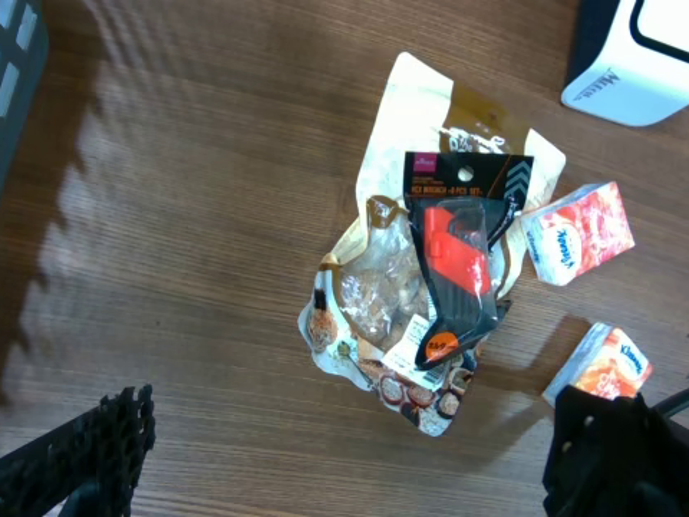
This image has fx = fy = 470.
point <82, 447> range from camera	7.9 cm.
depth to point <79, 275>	29.1 cm.
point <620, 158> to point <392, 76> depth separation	5.1 cm.
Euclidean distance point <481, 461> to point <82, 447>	31.3 cm.
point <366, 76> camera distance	32.8 cm.
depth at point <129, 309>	29.5 cm.
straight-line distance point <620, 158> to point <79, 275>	40.1 cm.
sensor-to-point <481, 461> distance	33.1 cm.
